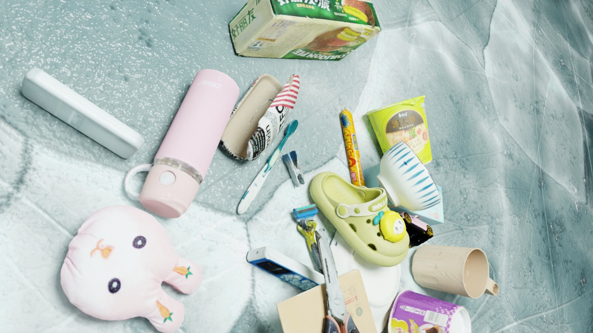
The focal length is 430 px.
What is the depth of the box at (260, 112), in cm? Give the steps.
Opposite edges: (294, 74), (233, 157)
Real span across the view ~ 15.4 cm
Span in pixels = sqrt((294 - 233)**2 + (157 - 74)**2) = 103 px
Depth = focal length * real span / span in pixels = 430 * 15.4 / 103 = 64.3 cm
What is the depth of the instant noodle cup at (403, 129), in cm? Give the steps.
Opposite edges: (406, 99), (423, 164)
Real span across the view ~ 12.5 cm
Span in pixels = sqrt((423 - 406)**2 + (164 - 99)**2) = 67 px
Depth = focal length * real span / span in pixels = 430 * 12.5 / 67 = 80.2 cm
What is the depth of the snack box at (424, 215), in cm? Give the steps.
Opposite edges: (364, 180), (443, 208)
Real span across the view ~ 15.4 cm
Span in pixels = sqrt((443 - 364)**2 + (208 - 180)**2) = 84 px
Depth = focal length * real span / span in pixels = 430 * 15.4 / 84 = 78.8 cm
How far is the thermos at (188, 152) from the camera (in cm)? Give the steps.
Opposite edges: (234, 80), (145, 208)
Real span across the view ~ 20.0 cm
Span in pixels = sqrt((234 - 145)**2 + (208 - 80)**2) = 156 px
Depth = focal length * real span / span in pixels = 430 * 20.0 / 156 = 55.1 cm
